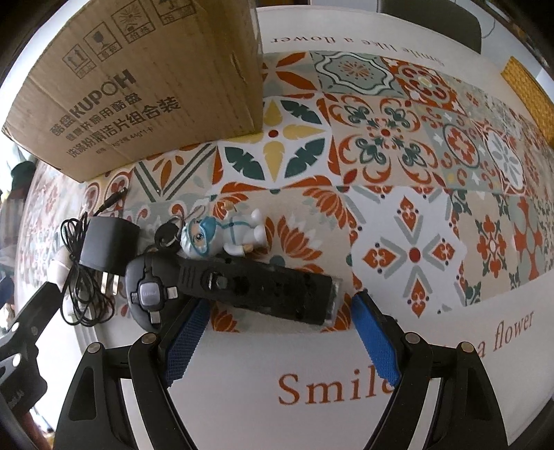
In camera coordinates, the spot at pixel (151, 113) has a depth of 10.8 centimeters.
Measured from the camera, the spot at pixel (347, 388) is 10.5 centimeters away.
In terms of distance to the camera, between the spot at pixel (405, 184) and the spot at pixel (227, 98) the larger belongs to the spot at pixel (405, 184).
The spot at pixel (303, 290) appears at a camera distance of 9.9 centimeters.
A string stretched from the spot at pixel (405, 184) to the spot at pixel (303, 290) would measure 10.7 centimeters.
